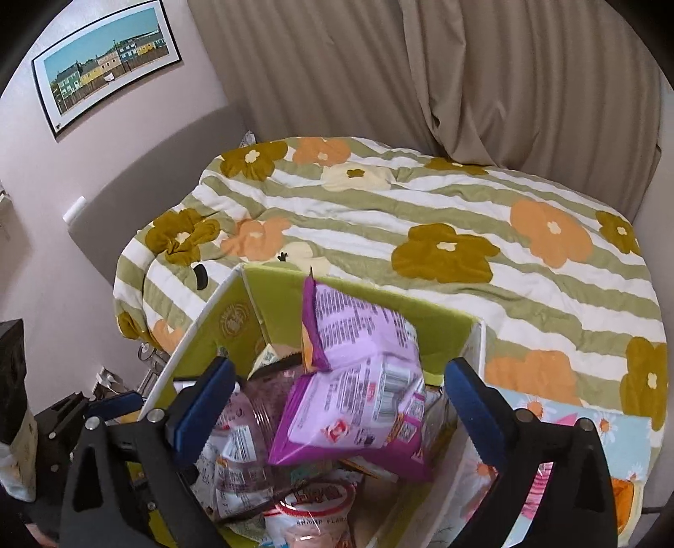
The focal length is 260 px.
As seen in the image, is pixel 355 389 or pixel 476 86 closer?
pixel 355 389

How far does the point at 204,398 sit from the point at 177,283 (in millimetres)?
791

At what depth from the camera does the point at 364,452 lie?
11.1 cm

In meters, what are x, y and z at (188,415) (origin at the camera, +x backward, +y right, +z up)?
(-0.068, -0.049, -0.042)

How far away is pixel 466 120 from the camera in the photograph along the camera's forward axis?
0.718 metres

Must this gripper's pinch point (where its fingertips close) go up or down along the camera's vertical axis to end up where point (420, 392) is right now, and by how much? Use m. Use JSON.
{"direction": "down", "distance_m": 0.020}

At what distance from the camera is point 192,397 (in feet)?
0.253

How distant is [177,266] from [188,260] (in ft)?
0.139

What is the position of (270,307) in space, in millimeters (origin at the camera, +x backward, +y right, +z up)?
(-290, -76, -21)

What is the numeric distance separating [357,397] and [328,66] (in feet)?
4.121

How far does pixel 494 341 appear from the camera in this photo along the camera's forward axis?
45.0 cm

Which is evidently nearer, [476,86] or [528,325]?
[528,325]

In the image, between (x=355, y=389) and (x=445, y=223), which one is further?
(x=445, y=223)

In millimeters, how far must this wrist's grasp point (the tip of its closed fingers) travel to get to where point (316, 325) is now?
28

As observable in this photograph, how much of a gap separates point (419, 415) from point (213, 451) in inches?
4.95

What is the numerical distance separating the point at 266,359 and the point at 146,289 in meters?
0.678

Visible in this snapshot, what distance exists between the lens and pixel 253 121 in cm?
115.0

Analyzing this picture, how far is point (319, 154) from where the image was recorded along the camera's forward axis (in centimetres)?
97.9

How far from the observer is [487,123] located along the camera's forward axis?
28.70 inches

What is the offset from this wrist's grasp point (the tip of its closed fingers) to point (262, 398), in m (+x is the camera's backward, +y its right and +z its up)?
(-0.023, -0.050, -0.035)

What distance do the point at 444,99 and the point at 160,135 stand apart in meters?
1.217

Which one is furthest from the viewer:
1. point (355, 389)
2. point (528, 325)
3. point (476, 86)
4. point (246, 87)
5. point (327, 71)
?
point (246, 87)

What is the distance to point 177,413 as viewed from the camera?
6.7 centimetres

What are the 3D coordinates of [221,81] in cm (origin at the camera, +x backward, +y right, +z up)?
(-96.4, -63.2, 113.3)

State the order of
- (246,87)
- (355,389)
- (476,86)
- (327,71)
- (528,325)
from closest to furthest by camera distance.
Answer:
(355,389)
(528,325)
(476,86)
(327,71)
(246,87)

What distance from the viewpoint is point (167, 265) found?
0.731 m

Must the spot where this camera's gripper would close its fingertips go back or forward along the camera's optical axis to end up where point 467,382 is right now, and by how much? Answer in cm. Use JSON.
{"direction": "back", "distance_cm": 4.1}
